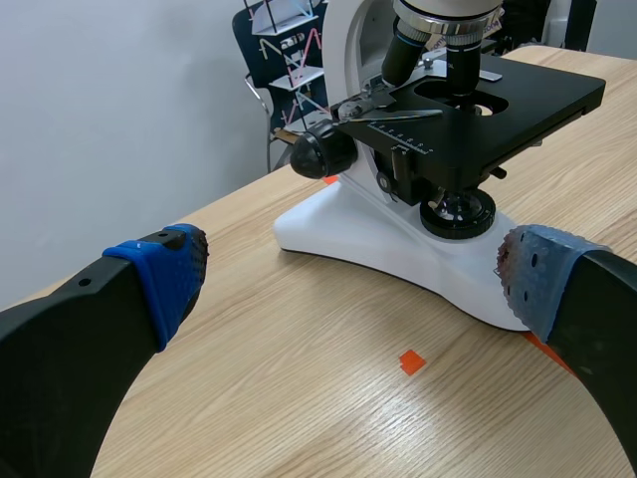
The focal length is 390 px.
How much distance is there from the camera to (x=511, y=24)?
1873 millimetres

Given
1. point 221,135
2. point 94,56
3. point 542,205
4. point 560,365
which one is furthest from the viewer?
point 221,135

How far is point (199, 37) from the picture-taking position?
1.346m

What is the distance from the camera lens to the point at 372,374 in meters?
0.342

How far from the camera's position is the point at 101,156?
4.325 feet

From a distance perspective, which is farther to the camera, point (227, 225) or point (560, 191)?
point (227, 225)

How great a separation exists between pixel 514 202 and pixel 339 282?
228mm

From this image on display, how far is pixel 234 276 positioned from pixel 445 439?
0.952ft

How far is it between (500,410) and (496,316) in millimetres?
74

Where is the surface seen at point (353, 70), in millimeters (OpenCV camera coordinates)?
(27, -149, 330)

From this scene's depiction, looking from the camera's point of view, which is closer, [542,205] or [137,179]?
[542,205]

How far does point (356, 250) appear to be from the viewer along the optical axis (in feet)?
1.330

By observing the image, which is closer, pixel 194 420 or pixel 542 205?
pixel 194 420

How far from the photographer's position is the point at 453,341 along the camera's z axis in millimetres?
349

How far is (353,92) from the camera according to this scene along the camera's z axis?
342 mm

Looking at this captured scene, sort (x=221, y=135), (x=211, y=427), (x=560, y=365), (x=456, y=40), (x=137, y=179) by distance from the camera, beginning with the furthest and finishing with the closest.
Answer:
(x=221, y=135), (x=137, y=179), (x=211, y=427), (x=560, y=365), (x=456, y=40)

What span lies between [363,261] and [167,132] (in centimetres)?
124.1

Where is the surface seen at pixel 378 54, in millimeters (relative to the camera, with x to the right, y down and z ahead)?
(50, -168, 341)

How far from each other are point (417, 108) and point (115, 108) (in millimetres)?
1304

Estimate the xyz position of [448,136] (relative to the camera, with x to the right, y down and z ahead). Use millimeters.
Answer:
(80, -69, 247)

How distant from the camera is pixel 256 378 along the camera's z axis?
365 mm

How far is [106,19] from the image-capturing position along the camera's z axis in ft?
3.852

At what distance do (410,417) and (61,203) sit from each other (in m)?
1.408
